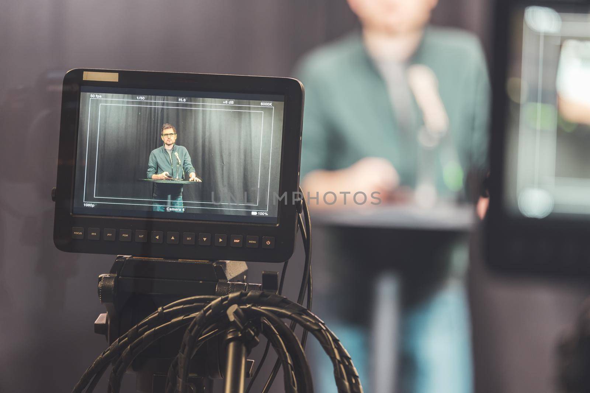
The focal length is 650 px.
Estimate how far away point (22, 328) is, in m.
0.91
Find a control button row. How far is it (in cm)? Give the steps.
Pixel: (173, 237)
Edge pixels: (72, 232), (274, 242)
Size in pixels = √((274 − 72)² + (242 − 232)²) = 202 px
True size ≈ 20.5 cm
Distance = focal length × true size ÷ size in pixels = 650 × 20.5 ÷ 202 = 66.0 cm
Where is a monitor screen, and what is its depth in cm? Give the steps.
Pixel: (178, 155)
Edge pixels: (77, 151), (279, 158)
Size in pixels = √((279 − 77)² + (158 − 151)²) = 202 px
True size ≈ 20.8 cm
Distance = focal length × true size ÷ size in pixels = 650 × 20.8 ÷ 202 = 66.9 cm
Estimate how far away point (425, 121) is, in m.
0.89
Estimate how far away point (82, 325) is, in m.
0.90
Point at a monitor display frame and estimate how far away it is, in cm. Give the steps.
Pixel: (172, 222)
Edge pixels: (57, 176), (298, 176)
Size in pixels = 298 − 57 = 241 px
True size ≈ 24.5 cm
Distance = focal length × true size ÷ size in pixels = 650 × 24.5 ÷ 241 = 66.1 cm
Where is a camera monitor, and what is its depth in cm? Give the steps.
Pixel: (179, 164)
Edge pixels: (59, 162), (298, 168)
Size in pixels = √((298 − 59)² + (168 − 162)²) = 239 px
True size ≈ 24.6 cm
Distance = focal length × true size ÷ size in pixels = 650 × 24.6 ÷ 239 = 66.9 cm
